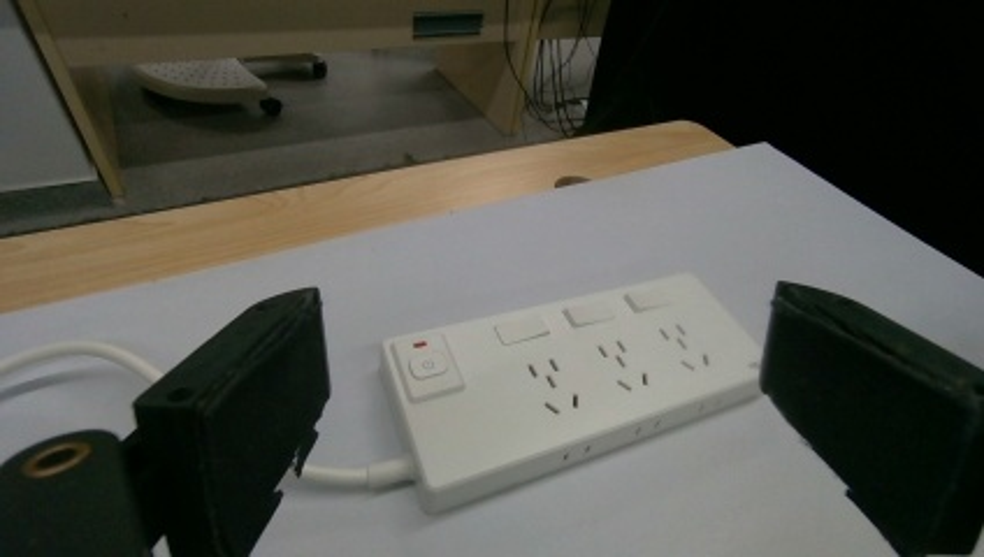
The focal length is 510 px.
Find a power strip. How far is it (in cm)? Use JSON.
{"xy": [569, 384], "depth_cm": 26.1}
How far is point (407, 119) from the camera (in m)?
1.797
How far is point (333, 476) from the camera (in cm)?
22.3
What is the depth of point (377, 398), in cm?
26.8
